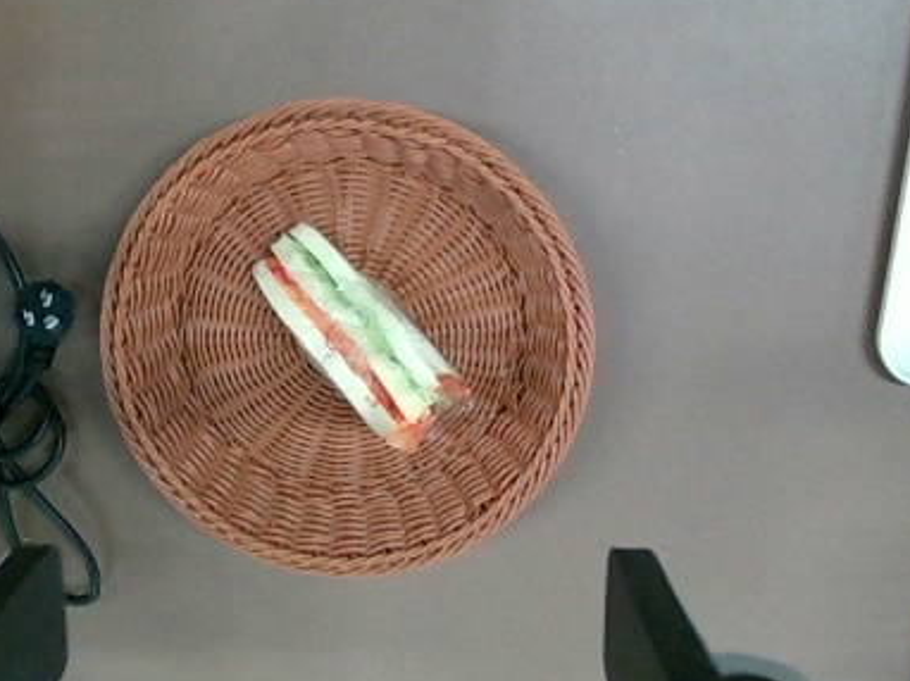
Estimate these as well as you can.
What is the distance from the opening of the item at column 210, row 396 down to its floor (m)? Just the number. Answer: 0.045
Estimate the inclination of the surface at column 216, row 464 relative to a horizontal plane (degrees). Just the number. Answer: 54
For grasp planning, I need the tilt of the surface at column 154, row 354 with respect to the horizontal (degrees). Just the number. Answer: 60
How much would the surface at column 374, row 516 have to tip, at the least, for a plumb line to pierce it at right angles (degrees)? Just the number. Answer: 53
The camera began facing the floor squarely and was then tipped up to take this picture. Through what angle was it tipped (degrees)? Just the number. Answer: 16
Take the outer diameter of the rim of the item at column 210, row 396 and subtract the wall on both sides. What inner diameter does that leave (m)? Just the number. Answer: 0.274
